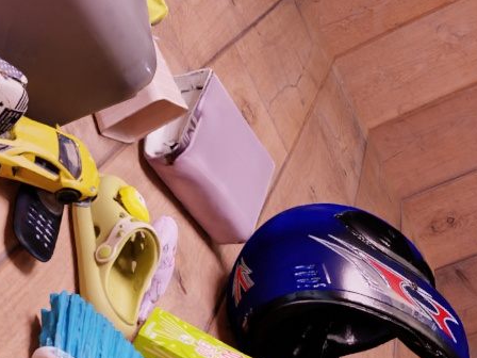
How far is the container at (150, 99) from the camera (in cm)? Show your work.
Endpoints: (165, 59), (102, 136)
Actual span ≈ 11.7 cm
Span in pixels = sqrt((165 - 102)^2 + (136 - 59)^2) = 99 px
Focal length ≈ 980 px
Distance from the camera = focal length * actual span / span in pixels = 980 * 11.7 / 99 = 115.8 cm
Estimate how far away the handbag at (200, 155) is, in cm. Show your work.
Endpoints: (174, 76), (267, 196)
Actual span ≈ 19.8 cm
Span in pixels = sqrt((267 - 174)^2 + (196 - 76)^2) = 152 px
Distance from the camera = focal length * actual span / span in pixels = 980 * 19.8 / 152 = 127.7 cm
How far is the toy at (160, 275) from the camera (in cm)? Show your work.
Endpoints: (160, 216), (144, 321)
Actual span ≈ 11.3 cm
Span in pixels = sqrt((160 - 144)^2 + (321 - 216)^2) = 106 px
Distance from the camera = focal length * actual span / span in pixels = 980 * 11.3 / 106 = 104.5 cm
